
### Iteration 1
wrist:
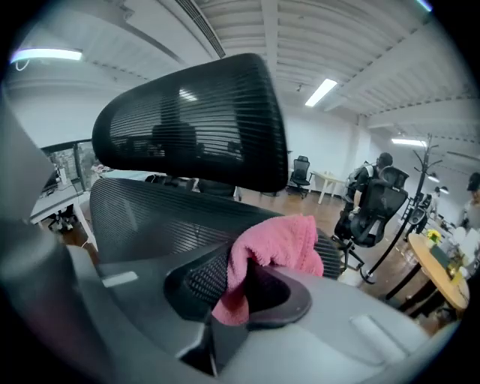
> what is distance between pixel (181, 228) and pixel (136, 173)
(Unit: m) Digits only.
1.66
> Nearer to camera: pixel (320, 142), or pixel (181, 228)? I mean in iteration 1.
pixel (181, 228)
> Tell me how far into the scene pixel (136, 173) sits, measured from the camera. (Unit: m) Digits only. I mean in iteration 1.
1.15

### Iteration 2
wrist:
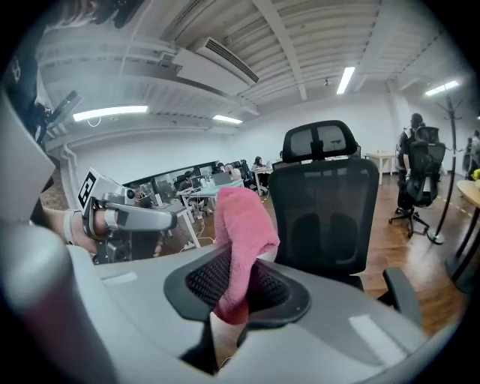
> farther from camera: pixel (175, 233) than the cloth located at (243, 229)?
Yes.
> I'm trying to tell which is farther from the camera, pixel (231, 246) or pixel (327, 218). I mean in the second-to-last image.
pixel (327, 218)
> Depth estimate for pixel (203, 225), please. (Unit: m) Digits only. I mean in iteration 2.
2.34
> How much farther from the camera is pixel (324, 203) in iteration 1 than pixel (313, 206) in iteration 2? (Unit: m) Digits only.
2.23
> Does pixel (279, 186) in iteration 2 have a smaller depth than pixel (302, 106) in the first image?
Yes.
